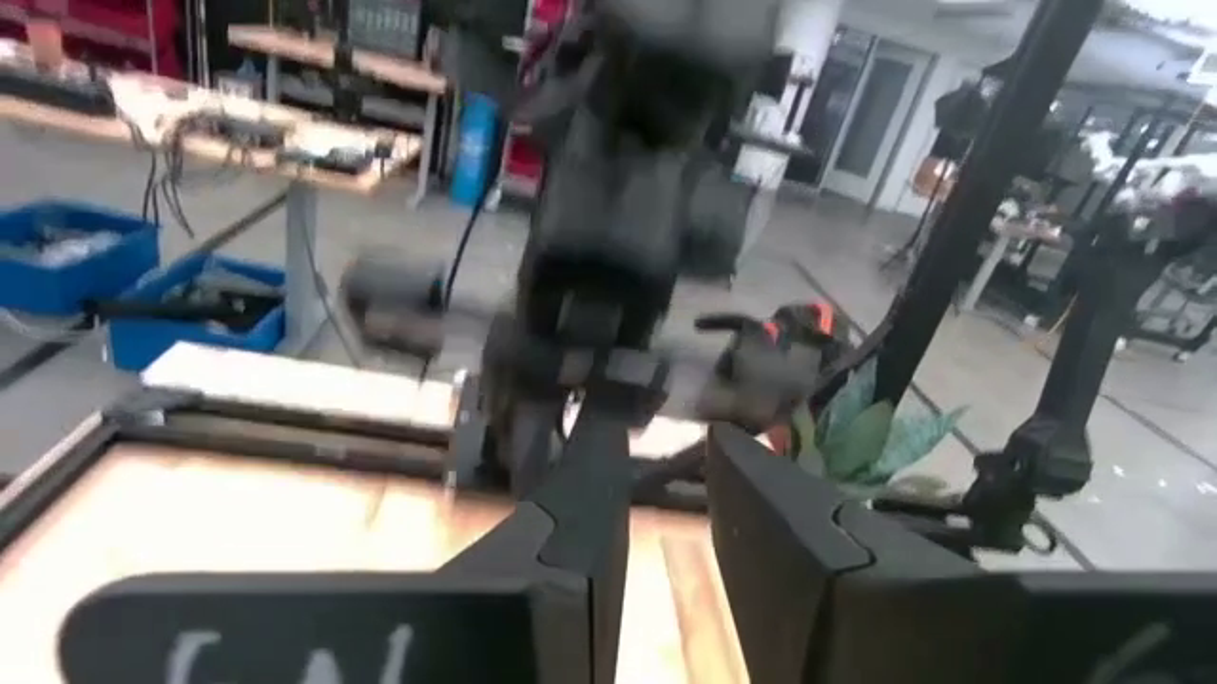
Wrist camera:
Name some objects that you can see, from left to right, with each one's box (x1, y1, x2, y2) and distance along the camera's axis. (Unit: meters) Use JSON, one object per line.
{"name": "blue plastic bin", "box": [0, 200, 160, 315], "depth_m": 1.986}
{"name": "wooden workbench", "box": [0, 344, 747, 684], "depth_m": 0.514}
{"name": "wooden workbench", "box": [0, 72, 420, 194], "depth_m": 1.788}
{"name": "blue plastic bin", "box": [108, 255, 285, 372], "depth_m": 1.915}
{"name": "blue barrel", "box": [451, 95, 498, 207], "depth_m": 4.193}
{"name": "green leafy plant", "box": [789, 359, 966, 498], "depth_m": 0.531}
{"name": "glass door", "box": [823, 40, 930, 203], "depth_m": 4.666}
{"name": "wooden workbench", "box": [958, 217, 1061, 312], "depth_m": 4.810}

